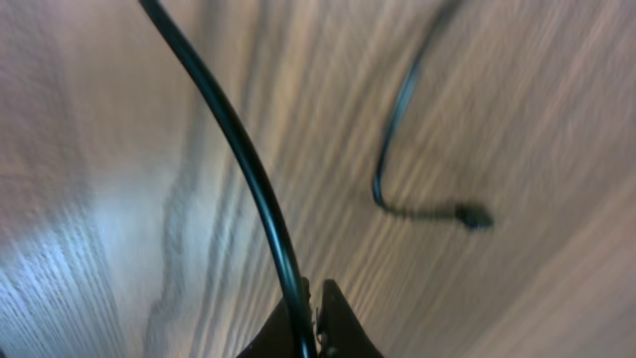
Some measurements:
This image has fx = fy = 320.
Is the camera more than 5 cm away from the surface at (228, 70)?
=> yep
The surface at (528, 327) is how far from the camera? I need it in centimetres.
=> 28.0 cm
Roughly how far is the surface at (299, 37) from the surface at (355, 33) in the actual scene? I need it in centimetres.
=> 2.0 cm
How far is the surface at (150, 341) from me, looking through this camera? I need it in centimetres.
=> 19.4 cm
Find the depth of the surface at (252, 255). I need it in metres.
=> 0.167 m
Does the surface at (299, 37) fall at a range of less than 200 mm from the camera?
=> yep
